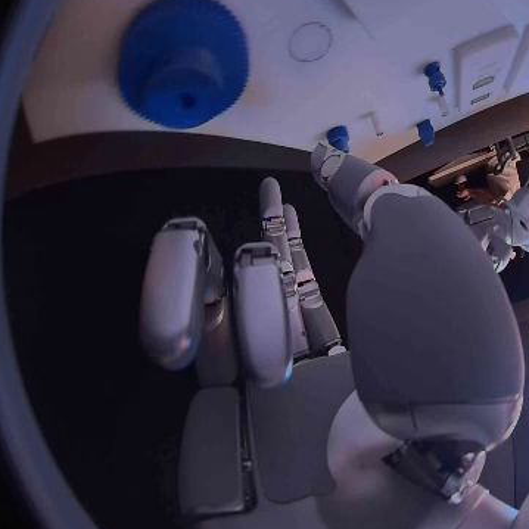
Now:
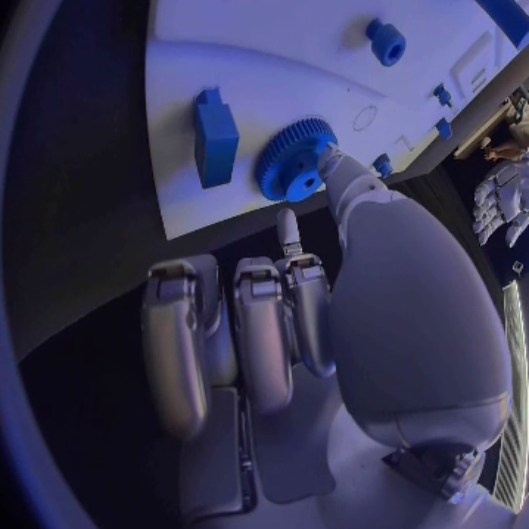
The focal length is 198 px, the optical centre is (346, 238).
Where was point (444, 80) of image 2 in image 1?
[442, 58]
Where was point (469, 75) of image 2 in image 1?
[474, 73]
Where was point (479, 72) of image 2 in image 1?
[486, 79]
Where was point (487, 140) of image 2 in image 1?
[462, 178]
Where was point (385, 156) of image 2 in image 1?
[343, 130]
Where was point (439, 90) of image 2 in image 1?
[433, 70]
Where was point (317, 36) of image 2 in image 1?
out of view
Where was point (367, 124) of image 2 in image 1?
[318, 58]
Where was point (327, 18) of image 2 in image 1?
out of view
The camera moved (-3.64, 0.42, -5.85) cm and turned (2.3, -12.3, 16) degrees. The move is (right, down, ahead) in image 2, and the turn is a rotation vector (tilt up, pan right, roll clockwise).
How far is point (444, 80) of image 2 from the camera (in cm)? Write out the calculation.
Same point in image 1: (442, 58)
Lens distortion: too large to triangulate
Estimated depth ≈ 17.3 cm
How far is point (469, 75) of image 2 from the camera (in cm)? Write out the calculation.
Same point in image 1: (474, 73)
Lens distortion: too large to triangulate
Estimated depth ≈ 17.3 cm
